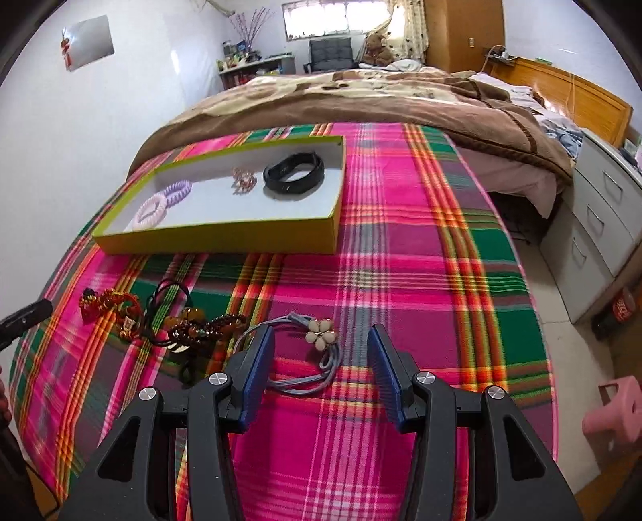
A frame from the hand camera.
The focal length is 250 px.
range pixel column 329, row 294 to pixel column 387, row 364 (cm) = 7.1
farther object (pixel column 190, row 211 | pixel column 230, row 377) = pixel column 190, row 211
pixel column 329, row 294 z-depth (cm) = 15.2
estimated 3D distance, pixel column 190, row 211 to pixel column 363, row 306 (cm) = 20.5
